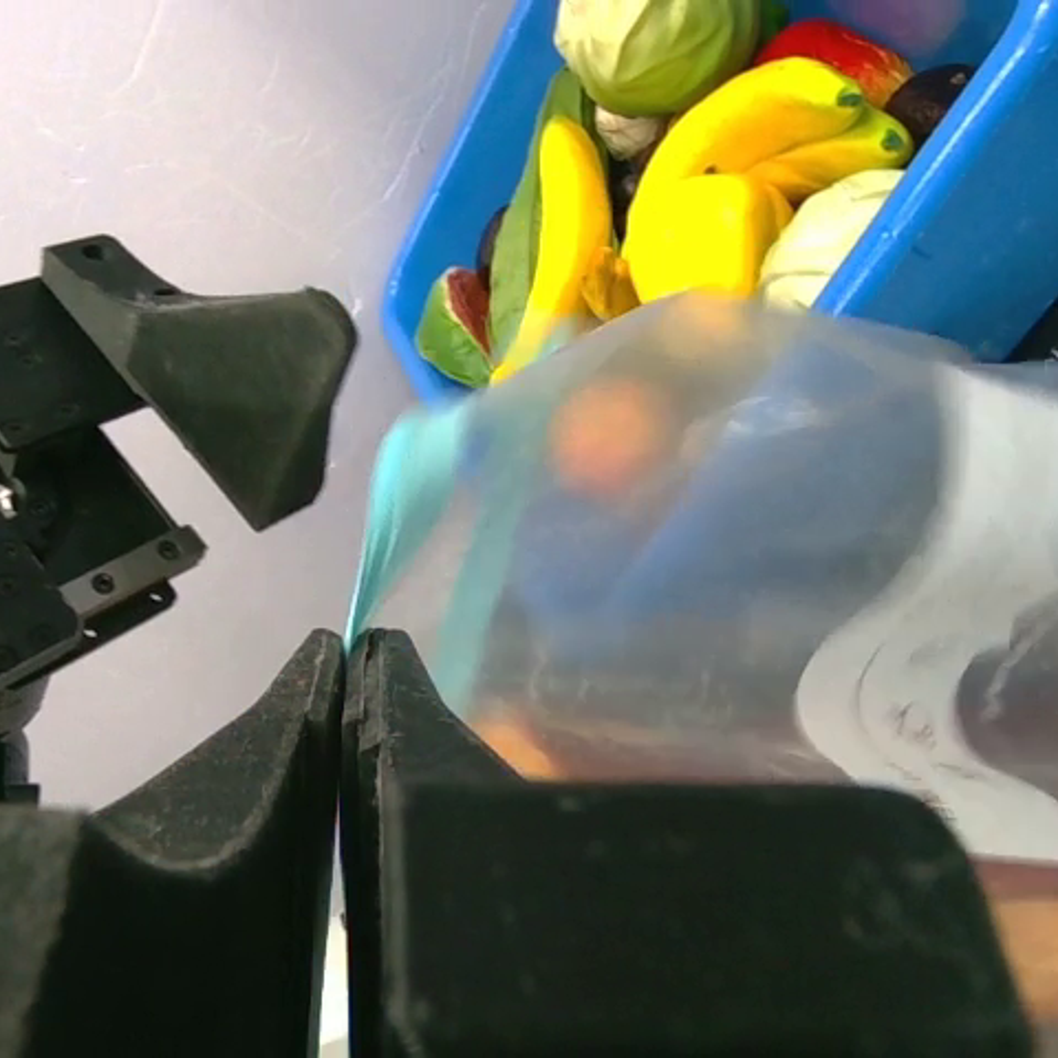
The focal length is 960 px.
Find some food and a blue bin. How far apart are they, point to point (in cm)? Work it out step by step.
Food: pixel (651, 49), depth ≈ 45.8 cm
Blue bin: pixel (1015, 197), depth ≈ 32.8 cm
Gap across the image ≈ 14.9 cm
Depth gap = 45.8 - 32.8 = 13.0 cm
Total distance = sqrt(gap across the image^2 + depth gap^2) = sqrt(14.9^2 + 13.0^2) = 19.8 cm
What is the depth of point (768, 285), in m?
0.392
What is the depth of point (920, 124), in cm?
39.9
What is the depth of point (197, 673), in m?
0.707
